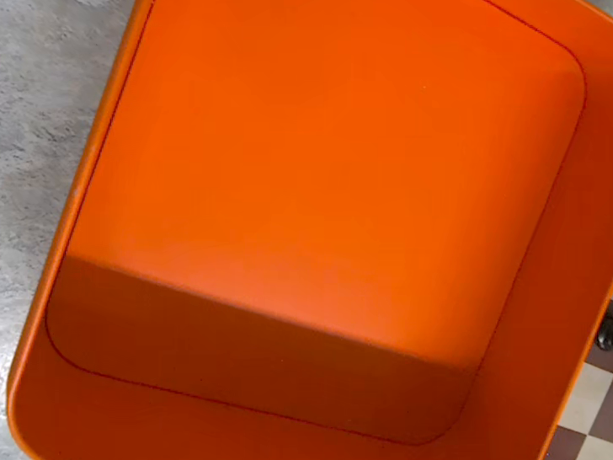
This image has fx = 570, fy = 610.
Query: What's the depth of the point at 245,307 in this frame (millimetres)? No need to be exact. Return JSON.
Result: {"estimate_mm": 235}
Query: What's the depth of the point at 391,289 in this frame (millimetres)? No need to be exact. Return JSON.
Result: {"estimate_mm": 247}
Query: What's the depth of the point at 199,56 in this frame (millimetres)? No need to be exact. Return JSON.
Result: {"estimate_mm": 207}
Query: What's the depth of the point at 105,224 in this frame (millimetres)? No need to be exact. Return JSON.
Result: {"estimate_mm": 217}
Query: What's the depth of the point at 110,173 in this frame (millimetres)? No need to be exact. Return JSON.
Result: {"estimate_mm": 212}
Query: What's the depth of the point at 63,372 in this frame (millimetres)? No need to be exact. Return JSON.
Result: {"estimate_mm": 221}
